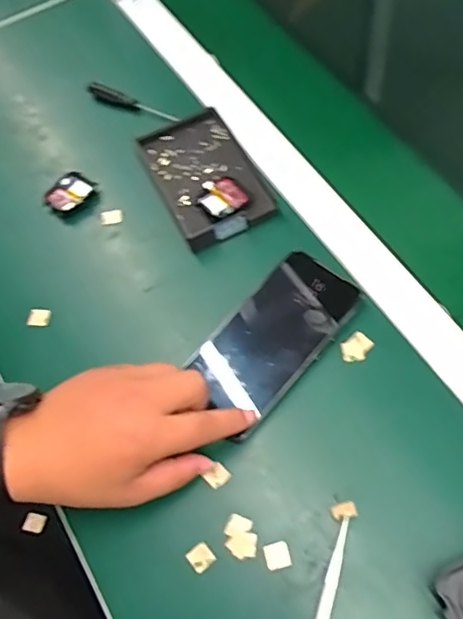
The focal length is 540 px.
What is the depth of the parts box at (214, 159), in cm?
51.8
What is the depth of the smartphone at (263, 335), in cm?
44.4
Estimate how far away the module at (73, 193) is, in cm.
52.7
